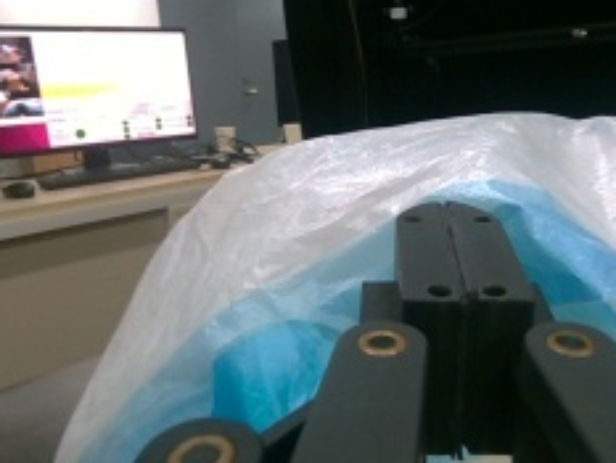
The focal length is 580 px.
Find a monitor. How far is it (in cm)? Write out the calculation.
Pixel: (80, 91)
Opposite edges: (76, 151), (78, 27)
Size in the image = sqrt((78 - 76)**2 + (151 - 27)**2) = 124 px
True size ~ 34.8 cm
Depth = focal length * true size / size in the image = 580 * 34.8 / 124 = 162.8 cm
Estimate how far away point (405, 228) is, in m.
0.115
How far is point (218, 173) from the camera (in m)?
1.616
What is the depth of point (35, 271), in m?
1.304
